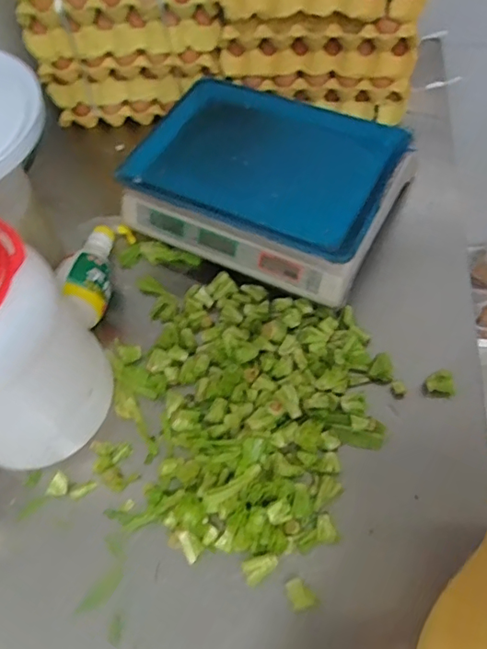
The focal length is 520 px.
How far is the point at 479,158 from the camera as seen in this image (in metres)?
1.350

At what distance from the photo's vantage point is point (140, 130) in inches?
35.66

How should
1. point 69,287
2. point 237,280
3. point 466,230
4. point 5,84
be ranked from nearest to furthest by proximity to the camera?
point 5,84 → point 69,287 → point 237,280 → point 466,230

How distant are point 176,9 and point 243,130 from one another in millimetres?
208

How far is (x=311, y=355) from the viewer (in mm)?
623

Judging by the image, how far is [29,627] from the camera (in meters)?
0.515

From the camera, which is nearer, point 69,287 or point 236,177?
point 69,287

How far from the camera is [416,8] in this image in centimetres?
70.2

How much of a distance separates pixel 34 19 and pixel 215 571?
0.770 meters

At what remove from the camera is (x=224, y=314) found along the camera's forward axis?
669 millimetres

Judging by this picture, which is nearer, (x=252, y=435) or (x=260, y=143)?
(x=252, y=435)

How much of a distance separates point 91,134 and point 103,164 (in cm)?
5.5

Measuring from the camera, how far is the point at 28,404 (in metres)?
0.497

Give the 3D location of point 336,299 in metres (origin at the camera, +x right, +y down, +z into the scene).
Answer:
(0.114, -0.031, 0.635)

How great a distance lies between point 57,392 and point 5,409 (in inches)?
1.92

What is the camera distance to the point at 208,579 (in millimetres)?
526

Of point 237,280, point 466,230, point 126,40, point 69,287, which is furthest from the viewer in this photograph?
point 466,230

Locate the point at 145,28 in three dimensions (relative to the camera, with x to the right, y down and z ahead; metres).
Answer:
(-0.143, -0.435, 0.758)

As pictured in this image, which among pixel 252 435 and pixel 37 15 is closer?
pixel 252 435

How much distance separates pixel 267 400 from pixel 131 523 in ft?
0.640

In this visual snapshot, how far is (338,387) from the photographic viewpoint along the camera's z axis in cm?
60.0

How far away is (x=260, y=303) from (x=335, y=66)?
402 millimetres

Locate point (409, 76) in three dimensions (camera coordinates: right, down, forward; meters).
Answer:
(0.259, -0.387, 0.798)
